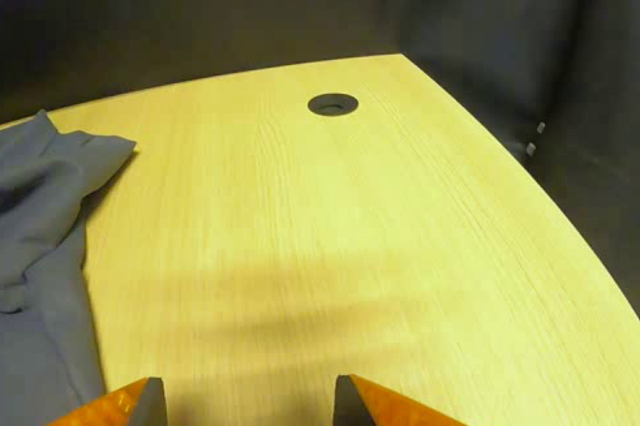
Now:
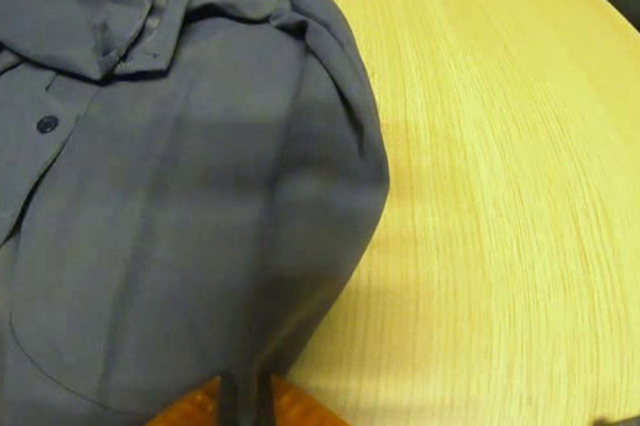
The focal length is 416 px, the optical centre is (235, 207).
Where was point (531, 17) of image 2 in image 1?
[349, 208]
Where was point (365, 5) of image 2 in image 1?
[123, 262]
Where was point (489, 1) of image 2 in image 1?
[292, 201]
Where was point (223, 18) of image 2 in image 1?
out of view
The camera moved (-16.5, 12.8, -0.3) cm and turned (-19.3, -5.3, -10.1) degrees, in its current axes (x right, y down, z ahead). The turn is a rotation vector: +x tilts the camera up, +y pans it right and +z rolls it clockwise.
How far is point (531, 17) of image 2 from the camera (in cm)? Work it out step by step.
In image 1: (349, 208)
Lens distortion: too large to triangulate
Estimated depth ≈ 28.9 cm
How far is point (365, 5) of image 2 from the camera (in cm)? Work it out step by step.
In image 1: (123, 262)
Lens distortion: too large to triangulate
Estimated depth ≈ 30.7 cm
